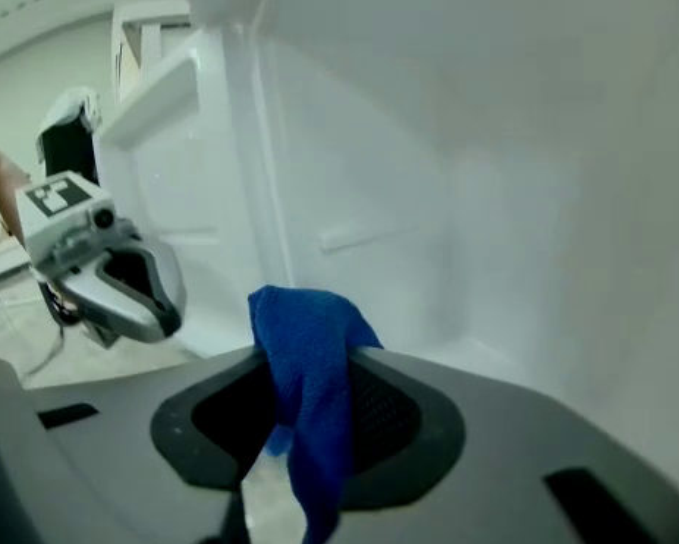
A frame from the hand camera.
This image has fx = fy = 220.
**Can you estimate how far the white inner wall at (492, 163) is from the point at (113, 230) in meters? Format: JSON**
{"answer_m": 0.334}

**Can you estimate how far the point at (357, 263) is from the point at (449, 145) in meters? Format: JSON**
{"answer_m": 0.140}

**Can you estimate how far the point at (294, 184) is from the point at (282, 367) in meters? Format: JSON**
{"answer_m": 0.111}

